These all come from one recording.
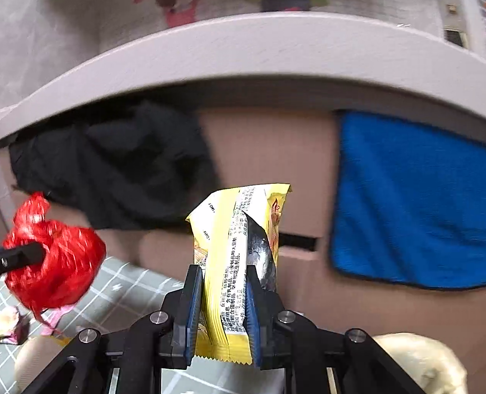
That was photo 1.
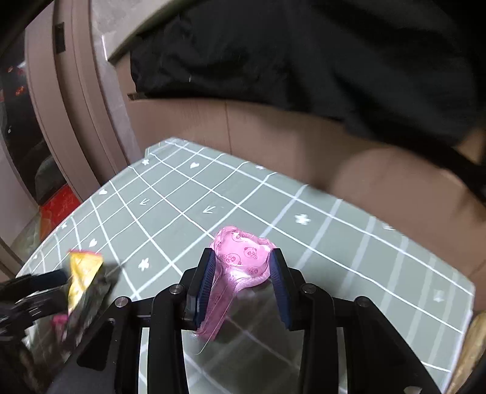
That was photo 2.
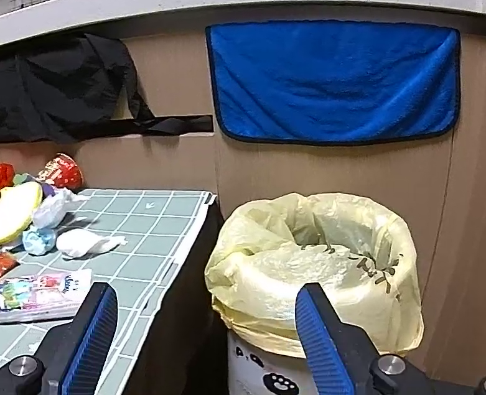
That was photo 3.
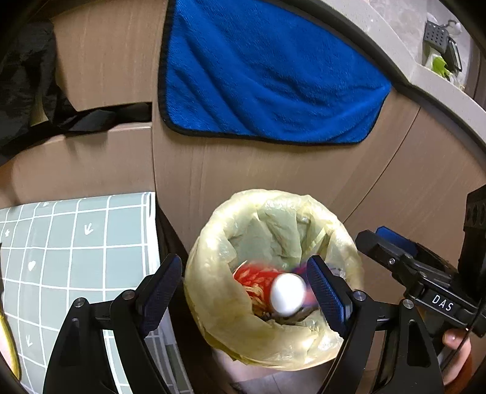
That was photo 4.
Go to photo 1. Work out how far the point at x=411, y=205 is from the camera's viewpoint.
Around 178 mm.
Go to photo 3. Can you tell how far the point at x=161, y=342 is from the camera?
About 346 mm from the camera.
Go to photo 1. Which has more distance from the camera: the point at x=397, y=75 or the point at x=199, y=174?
The farther one is the point at x=199, y=174.
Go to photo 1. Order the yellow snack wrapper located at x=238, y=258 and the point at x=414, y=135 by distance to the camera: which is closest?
The yellow snack wrapper located at x=238, y=258 is nearer.
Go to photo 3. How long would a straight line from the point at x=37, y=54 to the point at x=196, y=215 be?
381 mm or so.
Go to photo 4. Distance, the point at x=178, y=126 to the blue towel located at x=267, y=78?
About 108 mm apart.
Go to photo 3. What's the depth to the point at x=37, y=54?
Maybe 539 mm.
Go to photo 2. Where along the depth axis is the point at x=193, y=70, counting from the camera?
Close to 209 mm.
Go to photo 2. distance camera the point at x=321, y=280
145 mm from the camera.
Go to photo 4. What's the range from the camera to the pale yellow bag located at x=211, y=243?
It's about 199 mm away.
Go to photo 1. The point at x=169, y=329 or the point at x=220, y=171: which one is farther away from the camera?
That's the point at x=220, y=171.
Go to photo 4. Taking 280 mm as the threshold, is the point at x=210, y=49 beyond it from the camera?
No
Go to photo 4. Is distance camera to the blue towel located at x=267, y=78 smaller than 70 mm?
No
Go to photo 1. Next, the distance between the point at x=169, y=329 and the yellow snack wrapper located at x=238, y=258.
~51 mm
